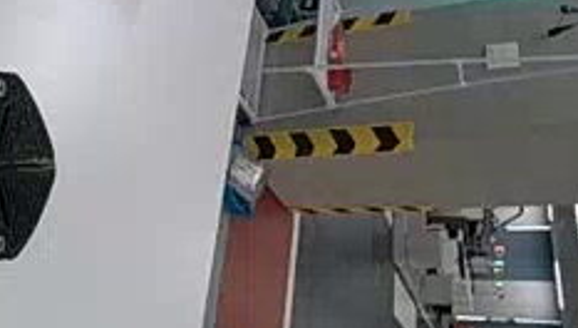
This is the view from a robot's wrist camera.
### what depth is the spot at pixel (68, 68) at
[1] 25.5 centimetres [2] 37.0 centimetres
2

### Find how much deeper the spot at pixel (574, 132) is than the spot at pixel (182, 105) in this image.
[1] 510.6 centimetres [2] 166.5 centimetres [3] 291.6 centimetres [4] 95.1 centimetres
2

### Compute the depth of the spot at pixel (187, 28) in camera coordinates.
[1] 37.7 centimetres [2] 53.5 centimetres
2

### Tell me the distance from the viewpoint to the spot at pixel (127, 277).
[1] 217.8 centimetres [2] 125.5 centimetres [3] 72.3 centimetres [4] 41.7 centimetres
4

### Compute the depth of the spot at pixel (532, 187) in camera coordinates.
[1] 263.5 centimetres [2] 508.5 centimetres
1

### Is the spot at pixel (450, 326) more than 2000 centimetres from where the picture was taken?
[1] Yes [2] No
2

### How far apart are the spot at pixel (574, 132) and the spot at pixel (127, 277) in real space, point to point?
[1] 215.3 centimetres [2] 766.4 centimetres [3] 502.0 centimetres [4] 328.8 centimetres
1

